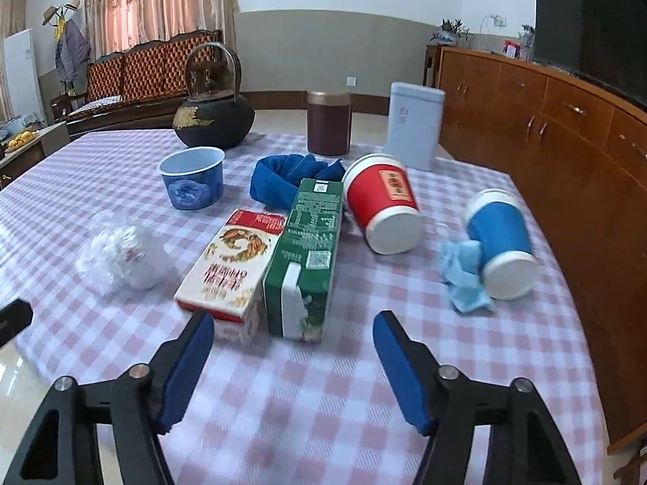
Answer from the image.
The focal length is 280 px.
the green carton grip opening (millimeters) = 37
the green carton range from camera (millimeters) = 156
